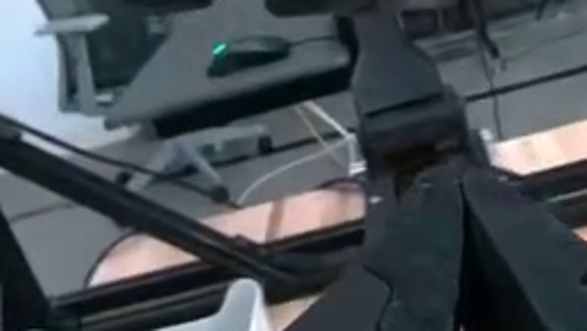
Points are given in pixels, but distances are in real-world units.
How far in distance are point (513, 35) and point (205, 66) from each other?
8.390 feet

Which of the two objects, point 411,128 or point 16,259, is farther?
point 16,259

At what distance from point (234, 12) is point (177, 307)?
0.820 meters

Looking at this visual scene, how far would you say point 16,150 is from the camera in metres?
0.613

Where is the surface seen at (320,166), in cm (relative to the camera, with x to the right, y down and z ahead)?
(10.9, 0.0, 278.8)

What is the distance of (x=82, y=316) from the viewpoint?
70.6cm

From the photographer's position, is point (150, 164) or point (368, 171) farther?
point (150, 164)

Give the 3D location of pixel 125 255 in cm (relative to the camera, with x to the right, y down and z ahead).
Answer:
(-16.9, 8.9, 80.6)

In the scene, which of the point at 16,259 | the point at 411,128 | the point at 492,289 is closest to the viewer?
the point at 492,289

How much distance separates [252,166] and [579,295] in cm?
294.0

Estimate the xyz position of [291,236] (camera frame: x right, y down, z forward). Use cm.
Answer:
(0.0, 6.4, 69.4)

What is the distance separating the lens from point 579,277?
0.069 meters

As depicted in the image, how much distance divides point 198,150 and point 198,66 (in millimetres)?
1963

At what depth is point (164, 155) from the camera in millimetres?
3115

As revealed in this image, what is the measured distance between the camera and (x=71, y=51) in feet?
8.654

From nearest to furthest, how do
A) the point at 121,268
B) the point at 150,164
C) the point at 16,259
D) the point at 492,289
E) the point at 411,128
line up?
the point at 492,289, the point at 411,128, the point at 16,259, the point at 121,268, the point at 150,164

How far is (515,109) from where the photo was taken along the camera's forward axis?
2659mm

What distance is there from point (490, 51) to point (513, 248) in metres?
3.320

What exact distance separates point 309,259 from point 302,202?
0.146 meters

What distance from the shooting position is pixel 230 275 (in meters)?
0.677

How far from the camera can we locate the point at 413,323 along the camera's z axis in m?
0.063

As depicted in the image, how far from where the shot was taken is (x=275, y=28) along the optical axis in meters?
1.151

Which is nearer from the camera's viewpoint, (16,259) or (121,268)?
(16,259)
